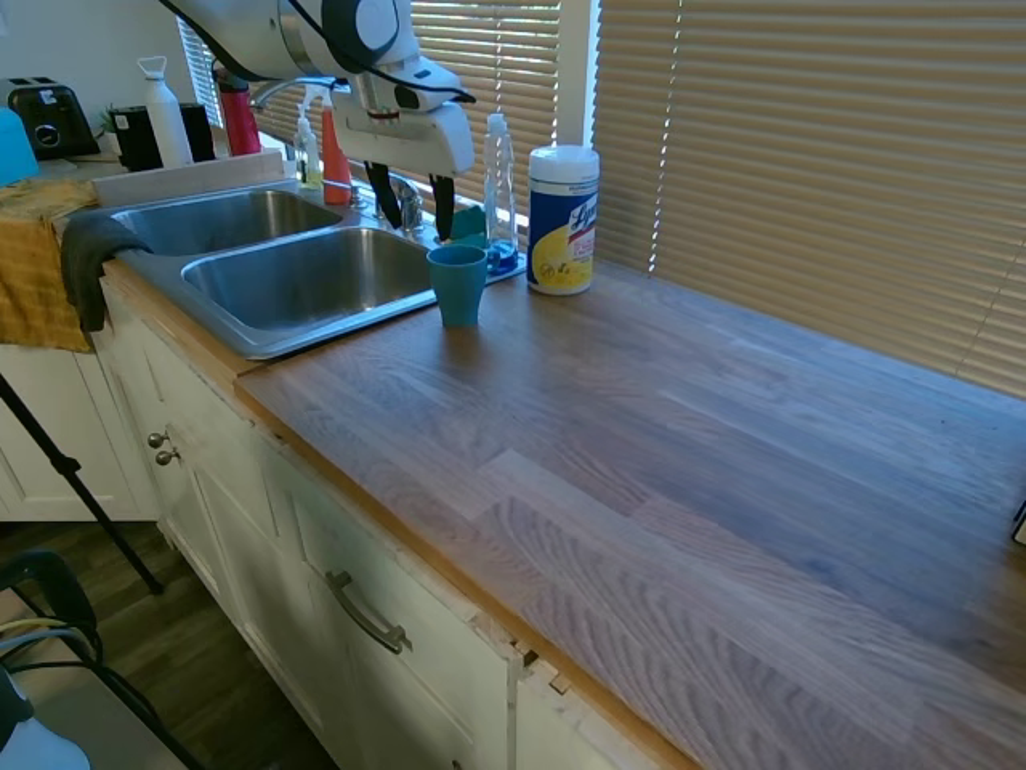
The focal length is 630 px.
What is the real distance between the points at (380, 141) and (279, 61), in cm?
16.9
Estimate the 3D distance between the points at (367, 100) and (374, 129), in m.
0.062
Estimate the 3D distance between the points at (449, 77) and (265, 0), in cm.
19.4
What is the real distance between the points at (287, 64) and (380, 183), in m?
0.221
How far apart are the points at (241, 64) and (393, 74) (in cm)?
15.0
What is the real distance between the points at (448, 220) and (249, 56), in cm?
28.0
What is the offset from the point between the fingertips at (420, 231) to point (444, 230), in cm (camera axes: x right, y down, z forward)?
3.6, 0.7, -3.8
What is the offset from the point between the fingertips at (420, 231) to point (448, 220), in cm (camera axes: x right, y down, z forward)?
4.1, -0.4, -4.2
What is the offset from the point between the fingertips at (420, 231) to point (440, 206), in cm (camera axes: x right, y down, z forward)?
3.3, -1.5, -6.6
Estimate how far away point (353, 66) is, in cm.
59.4
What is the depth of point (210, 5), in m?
0.570
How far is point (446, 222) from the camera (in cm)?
79.8
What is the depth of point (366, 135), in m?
0.765
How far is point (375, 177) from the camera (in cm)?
81.2
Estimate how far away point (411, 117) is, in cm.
69.2
